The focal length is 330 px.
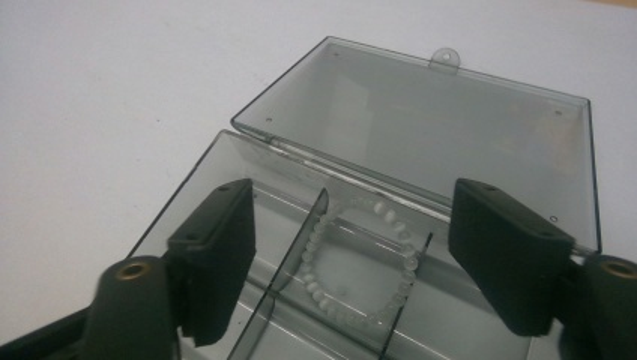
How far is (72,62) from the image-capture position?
0.293 metres

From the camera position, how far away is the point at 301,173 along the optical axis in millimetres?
173

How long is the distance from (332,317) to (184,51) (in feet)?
0.800

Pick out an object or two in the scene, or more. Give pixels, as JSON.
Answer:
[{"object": "bead bracelet", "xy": [358, 260]}]

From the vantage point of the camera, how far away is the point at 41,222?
22.0 centimetres

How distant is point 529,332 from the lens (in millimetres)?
72

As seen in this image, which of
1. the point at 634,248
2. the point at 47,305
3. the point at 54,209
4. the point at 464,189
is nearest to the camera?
the point at 464,189

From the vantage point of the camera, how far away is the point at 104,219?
0.215 meters

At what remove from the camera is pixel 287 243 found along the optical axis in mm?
188

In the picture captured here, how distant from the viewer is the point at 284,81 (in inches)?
9.71

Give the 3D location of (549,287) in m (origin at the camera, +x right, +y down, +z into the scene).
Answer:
(0.049, 0.023, 0.068)

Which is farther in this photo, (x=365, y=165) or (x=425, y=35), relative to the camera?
(x=425, y=35)

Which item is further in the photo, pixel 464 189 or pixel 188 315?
pixel 464 189

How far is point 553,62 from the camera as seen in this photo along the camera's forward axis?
22.2 centimetres

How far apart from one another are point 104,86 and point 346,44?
204mm

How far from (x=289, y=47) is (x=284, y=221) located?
0.148m

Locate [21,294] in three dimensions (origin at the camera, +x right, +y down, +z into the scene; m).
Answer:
(-0.181, 0.071, 0.199)

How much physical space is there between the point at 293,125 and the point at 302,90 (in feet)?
0.101
